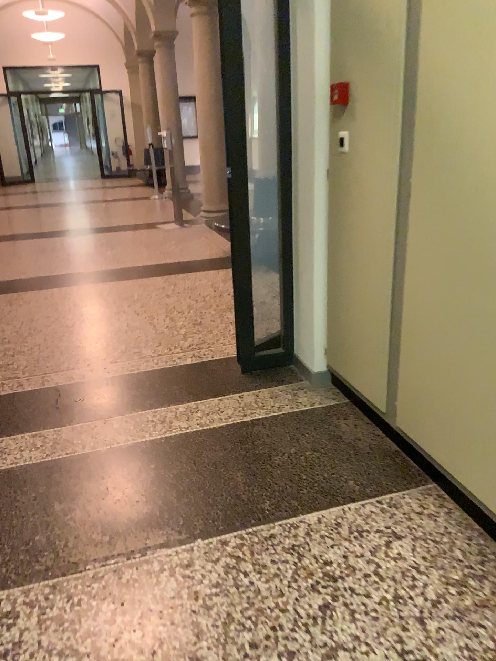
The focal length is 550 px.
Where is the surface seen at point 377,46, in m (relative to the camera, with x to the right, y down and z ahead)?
(0.50, -1.05, 2.09)

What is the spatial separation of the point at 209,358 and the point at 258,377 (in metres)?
0.42

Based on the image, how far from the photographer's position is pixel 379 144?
2.17 m

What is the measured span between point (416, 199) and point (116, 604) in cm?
171

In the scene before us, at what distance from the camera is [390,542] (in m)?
1.92

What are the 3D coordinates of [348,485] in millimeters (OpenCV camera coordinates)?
(411, 655, 2217)

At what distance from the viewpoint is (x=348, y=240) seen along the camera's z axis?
8.47ft

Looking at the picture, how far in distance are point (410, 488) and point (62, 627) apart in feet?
4.41

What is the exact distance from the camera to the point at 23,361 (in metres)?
3.53

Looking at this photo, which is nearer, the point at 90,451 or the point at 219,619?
the point at 219,619

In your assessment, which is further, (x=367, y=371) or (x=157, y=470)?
(x=367, y=371)

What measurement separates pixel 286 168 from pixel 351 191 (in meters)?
0.57

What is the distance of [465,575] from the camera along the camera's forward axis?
5.81ft

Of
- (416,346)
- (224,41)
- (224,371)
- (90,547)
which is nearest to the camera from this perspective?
(90,547)

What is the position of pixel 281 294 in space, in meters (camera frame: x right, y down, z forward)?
(0.20, -0.17, 3.20)

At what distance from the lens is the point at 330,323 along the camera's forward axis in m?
2.92

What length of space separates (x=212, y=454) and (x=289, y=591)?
82 cm

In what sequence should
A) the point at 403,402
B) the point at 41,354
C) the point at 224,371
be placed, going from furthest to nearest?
the point at 41,354
the point at 224,371
the point at 403,402

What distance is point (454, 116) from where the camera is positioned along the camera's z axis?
173 cm

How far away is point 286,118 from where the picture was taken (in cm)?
281

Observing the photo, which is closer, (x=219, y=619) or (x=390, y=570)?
(x=219, y=619)

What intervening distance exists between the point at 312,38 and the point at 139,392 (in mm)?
1998

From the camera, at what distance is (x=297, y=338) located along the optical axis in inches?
128
